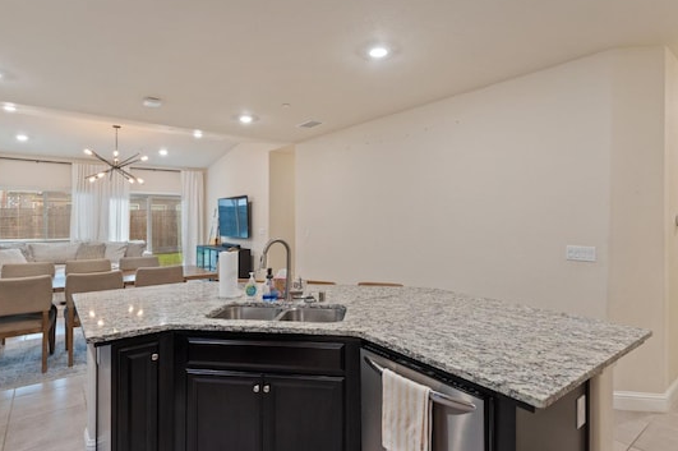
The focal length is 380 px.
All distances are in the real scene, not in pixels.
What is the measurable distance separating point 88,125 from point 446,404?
22.4 feet

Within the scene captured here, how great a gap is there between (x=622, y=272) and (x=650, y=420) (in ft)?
3.31

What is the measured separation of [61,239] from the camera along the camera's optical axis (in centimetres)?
789

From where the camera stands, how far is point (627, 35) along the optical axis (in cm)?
247

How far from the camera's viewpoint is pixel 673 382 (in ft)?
9.84

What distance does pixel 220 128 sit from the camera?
488 centimetres

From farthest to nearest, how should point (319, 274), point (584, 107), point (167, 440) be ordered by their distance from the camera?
point (319, 274)
point (584, 107)
point (167, 440)

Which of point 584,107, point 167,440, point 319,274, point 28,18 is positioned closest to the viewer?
point 167,440

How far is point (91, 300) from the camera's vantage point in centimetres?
229

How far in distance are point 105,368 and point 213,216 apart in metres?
7.46

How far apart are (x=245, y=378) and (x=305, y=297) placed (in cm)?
65

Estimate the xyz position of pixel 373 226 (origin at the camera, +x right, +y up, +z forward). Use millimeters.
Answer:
(407, -12, 4535)

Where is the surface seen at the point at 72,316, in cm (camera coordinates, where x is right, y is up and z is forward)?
(-257, -87, 364)

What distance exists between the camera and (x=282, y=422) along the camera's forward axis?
1.74 metres

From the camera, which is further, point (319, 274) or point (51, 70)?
point (319, 274)

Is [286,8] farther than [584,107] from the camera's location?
No

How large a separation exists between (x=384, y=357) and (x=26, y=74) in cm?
353

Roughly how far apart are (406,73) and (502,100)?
0.90m

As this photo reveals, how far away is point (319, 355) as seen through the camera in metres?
1.71

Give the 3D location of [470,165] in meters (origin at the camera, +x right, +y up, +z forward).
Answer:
(1.22, 0.56, 3.53)

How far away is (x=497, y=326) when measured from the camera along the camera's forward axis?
173 cm

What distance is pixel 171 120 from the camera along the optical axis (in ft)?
14.6

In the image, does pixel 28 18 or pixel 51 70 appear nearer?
pixel 28 18
